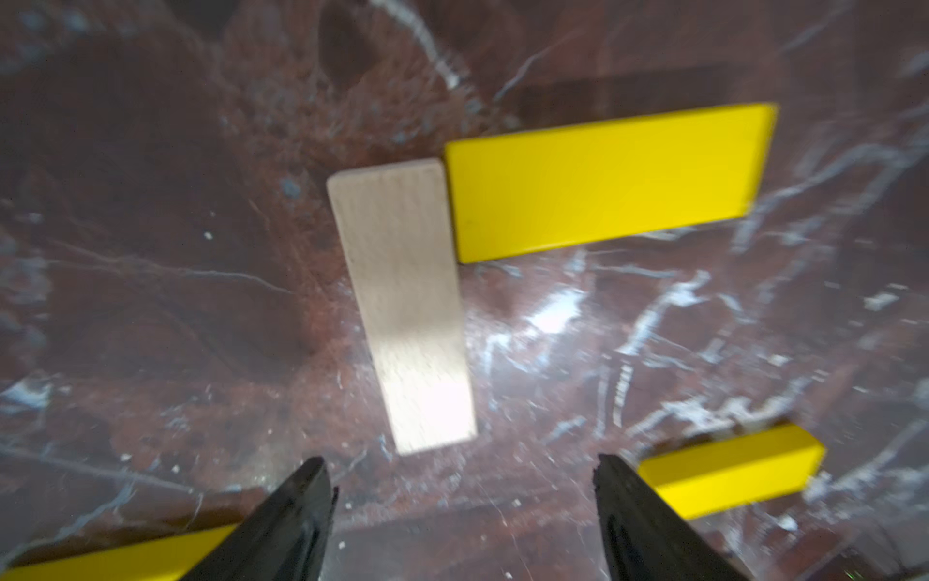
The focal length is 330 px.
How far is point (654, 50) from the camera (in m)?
0.09
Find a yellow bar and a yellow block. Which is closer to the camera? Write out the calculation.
Yellow bar: pixel (159, 559), depth ≈ 12.4 cm
Yellow block: pixel (549, 188), depth ≈ 8.7 cm
Compare the depths: 8.7 < 12.4
Closer: yellow block
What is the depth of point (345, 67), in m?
0.08
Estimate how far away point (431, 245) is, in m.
0.09
